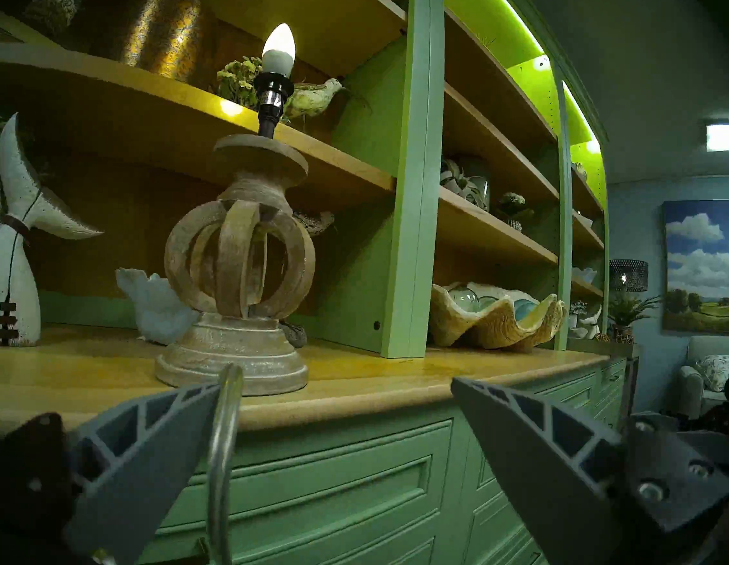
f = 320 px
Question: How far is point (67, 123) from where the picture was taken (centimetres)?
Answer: 34.9cm.

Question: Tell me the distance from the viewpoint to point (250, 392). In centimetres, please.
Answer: 22.8cm.

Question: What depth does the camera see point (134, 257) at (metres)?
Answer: 0.513m.

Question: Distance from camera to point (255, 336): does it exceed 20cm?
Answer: Yep.

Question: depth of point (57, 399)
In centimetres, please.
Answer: 15.0cm.

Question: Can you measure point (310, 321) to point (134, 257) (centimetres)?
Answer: 38.3cm.

